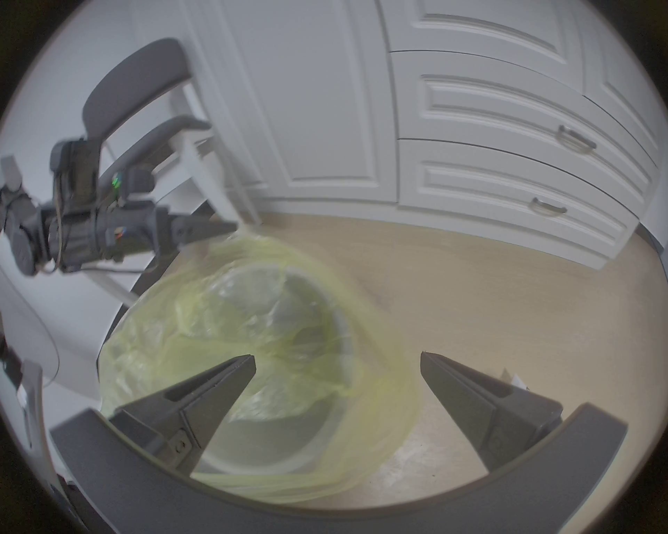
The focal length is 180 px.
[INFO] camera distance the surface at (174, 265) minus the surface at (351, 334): 579 millimetres.
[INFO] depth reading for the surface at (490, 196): 332 millimetres.
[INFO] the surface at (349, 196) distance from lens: 523 millimetres.
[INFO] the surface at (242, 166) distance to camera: 562 millimetres.
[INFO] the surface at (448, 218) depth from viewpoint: 447 millimetres.
